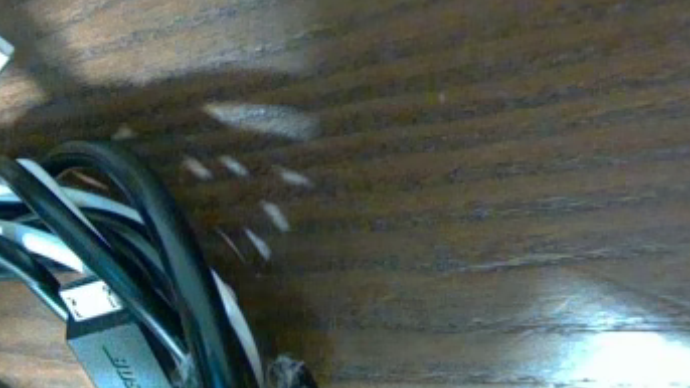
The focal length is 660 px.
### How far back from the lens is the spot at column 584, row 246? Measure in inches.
3.1

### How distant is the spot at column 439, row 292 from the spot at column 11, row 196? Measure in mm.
58

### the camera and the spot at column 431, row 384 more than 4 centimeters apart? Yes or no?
Yes.

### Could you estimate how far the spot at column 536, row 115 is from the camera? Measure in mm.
76

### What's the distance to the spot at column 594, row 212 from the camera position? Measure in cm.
7.8

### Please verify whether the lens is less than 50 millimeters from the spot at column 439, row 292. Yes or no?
No.

